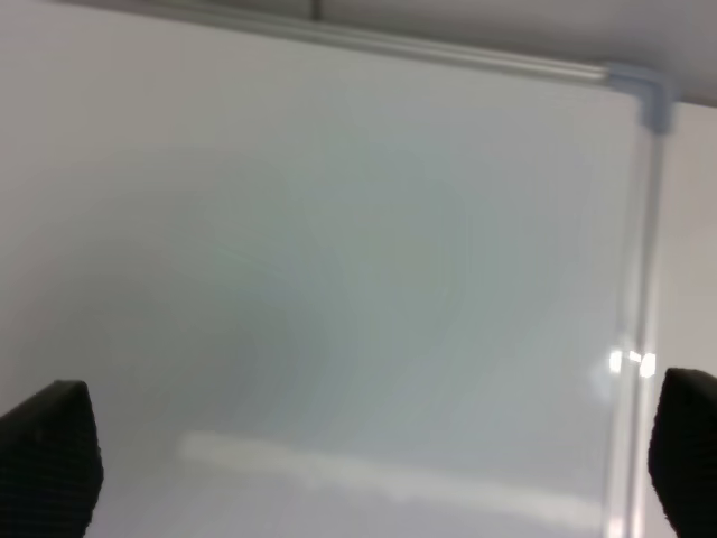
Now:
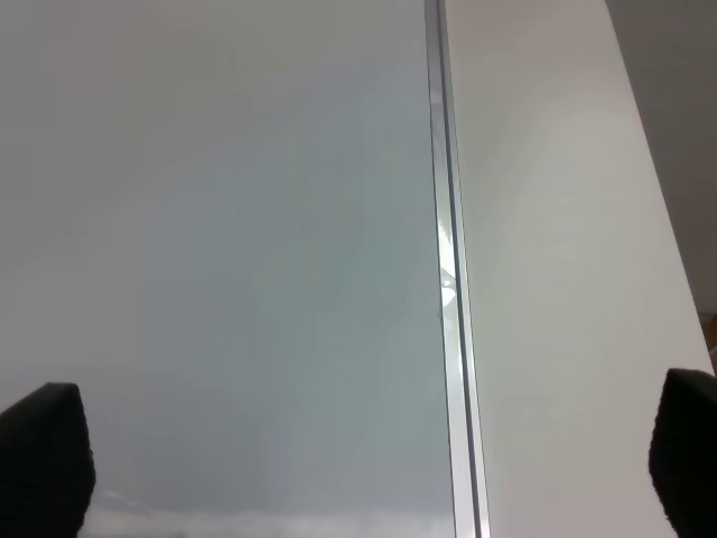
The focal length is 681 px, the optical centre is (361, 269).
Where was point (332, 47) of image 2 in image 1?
[501, 219]
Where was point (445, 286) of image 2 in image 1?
out of view
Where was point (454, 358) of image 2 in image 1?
out of view
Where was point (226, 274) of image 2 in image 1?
out of view
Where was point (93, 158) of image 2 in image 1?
[177, 415]
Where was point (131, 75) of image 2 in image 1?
[236, 265]
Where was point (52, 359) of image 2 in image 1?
out of view
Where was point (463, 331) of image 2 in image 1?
out of view
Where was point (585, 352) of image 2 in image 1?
out of view
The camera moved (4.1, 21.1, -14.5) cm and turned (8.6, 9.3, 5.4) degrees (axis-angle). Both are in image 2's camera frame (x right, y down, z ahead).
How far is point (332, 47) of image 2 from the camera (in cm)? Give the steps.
Match in image 1: (501, 219)
Lens distortion: small
Corrected for the turn = (501, 219) rotated by (-8.6, -9.3, -5.4) degrees = (388, 314)
Parallax in y = 314 − 47 = 267 px
Pixels from centre = 314 − 269 = 45 px
Depth = (focal length × move down − pixels from centre × move ahead) / parallax = (681 × 21.1 − 45 × (-14.5)) / 267 = (14369.1 − (-652.5)) / 267 = 15021.6 / 267 = 56.3 cm
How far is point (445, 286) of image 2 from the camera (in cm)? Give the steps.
Match in image 1: out of view, so can't triangulate
Depth ≈ 42.9 cm
